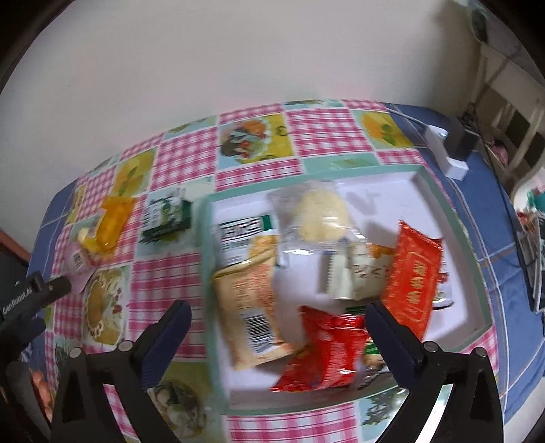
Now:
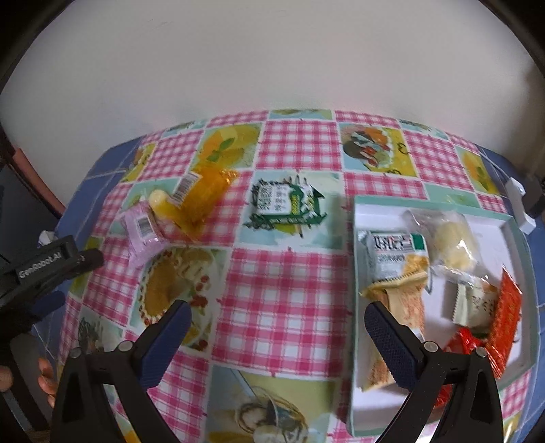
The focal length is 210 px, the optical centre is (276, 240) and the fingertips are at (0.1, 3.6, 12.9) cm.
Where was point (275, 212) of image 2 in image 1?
[152, 227]
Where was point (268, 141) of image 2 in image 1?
[160, 162]
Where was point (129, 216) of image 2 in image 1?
[68, 253]
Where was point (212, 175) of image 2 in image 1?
[114, 207]
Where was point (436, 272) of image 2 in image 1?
[303, 247]
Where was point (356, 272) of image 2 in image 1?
[204, 264]
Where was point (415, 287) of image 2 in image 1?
[261, 267]
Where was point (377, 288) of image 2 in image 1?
[219, 276]
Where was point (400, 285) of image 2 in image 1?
[241, 269]
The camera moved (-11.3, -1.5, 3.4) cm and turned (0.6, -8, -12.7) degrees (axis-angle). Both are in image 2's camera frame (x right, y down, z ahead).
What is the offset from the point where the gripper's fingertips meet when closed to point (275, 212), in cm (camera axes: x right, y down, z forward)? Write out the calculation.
Same point in image 1: (152, 227)
Lens distortion: too large to triangulate
Depth ≈ 21.1 cm
Right of the camera = (x - centre x) × depth / focal length = (275 - 276) × 21.1 / 210 = -0.1 cm
Down from the camera = (y - centre y) × depth / focal length = (212 - 240) × 21.1 / 210 = -2.8 cm
From the fingertips = (right, down, depth) - fingertips = (-0.1, -2.8, 21.1) - (0.1, 3.6, 12.9) = (-0.2, -6.4, 8.2) cm
Would closing now pinch that exact spot? no
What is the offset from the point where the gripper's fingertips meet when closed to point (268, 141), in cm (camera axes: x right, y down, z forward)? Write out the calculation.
Same point in image 1: (160, 162)
Lens distortion: too large to triangulate
Depth ≈ 30.5 cm
Right of the camera ≈ -1.2 cm
Down from the camera ≈ -15.6 cm
From the fingertips = (right, down, depth) - fingertips = (-1.2, -15.6, 30.5) - (0.1, 3.6, 12.9) = (-1.3, -19.2, 17.6) cm
Would closing now pinch that exact spot? no
